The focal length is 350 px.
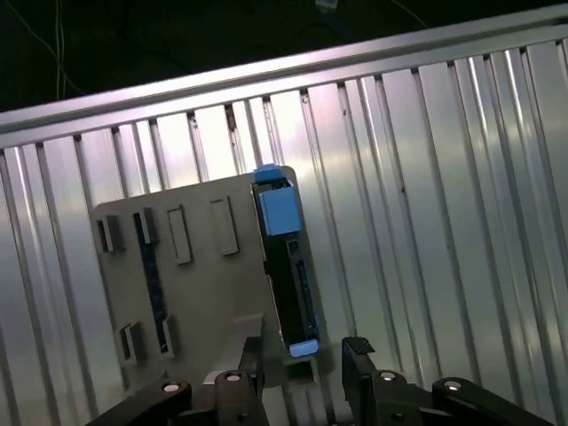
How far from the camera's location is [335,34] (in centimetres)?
118.1

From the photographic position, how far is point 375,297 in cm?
36.9

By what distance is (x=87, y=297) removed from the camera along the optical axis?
1.188ft

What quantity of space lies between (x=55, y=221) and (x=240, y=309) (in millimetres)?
213

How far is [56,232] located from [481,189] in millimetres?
450

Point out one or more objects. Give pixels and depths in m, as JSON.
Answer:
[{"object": "disk", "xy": [286, 267], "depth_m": 0.210}, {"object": "grey holder", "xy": [205, 276], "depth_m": 0.356}]

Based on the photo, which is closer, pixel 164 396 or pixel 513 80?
pixel 164 396

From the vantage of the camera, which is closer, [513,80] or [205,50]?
[513,80]

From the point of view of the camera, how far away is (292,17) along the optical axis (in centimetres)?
118.1

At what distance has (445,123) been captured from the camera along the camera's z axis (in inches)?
14.66

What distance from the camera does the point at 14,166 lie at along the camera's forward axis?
361 mm

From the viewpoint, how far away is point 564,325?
0.373 metres

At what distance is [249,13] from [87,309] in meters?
1.137

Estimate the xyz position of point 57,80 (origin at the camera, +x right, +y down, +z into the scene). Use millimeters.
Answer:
(-762, -464, 1182)

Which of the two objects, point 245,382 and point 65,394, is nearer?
point 245,382

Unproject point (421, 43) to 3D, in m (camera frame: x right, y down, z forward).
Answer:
(0.147, -0.183, 0.368)

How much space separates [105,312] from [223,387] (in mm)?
306

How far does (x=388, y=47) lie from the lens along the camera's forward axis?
0.368 meters
